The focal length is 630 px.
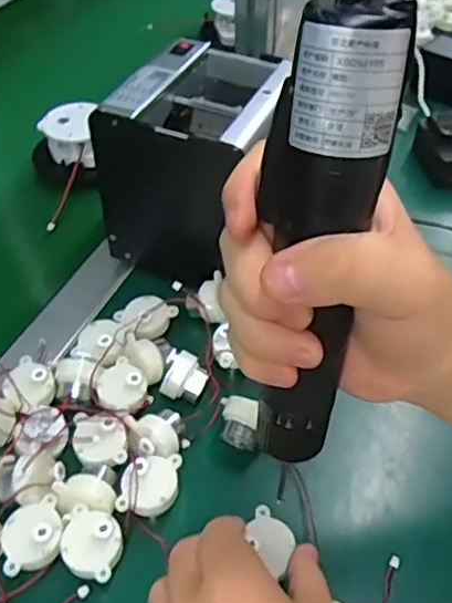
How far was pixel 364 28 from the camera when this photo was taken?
0.185 m

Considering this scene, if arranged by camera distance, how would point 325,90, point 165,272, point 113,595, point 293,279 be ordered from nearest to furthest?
point 325,90 → point 293,279 → point 113,595 → point 165,272

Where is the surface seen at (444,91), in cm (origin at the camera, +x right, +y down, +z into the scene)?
(25.3, -24.3, 71.7)

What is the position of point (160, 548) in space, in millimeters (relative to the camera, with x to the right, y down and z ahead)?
(-37, 141, 371)

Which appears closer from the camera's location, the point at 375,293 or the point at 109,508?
the point at 375,293

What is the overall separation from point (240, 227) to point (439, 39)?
59.8 centimetres

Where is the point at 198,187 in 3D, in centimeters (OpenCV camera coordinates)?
(-1.9, -7.9, 43.6)

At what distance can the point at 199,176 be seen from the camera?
1.400 feet

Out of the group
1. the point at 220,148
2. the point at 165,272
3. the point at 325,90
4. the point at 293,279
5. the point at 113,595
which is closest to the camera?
the point at 325,90

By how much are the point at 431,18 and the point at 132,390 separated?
0.655m

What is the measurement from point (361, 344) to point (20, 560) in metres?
0.221

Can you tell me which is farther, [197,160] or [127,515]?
[197,160]

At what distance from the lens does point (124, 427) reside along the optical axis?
15.77 inches

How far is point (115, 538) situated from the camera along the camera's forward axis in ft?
1.166

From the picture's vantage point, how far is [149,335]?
17.81 inches

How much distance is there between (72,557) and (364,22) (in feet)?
0.988

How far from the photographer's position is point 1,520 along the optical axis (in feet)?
1.199

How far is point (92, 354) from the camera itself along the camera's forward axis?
1.421 ft

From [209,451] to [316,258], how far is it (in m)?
0.232

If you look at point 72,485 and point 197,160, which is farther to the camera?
point 197,160

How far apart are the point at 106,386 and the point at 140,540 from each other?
10.1 cm

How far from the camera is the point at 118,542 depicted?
355 mm

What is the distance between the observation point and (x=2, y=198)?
101.9 cm
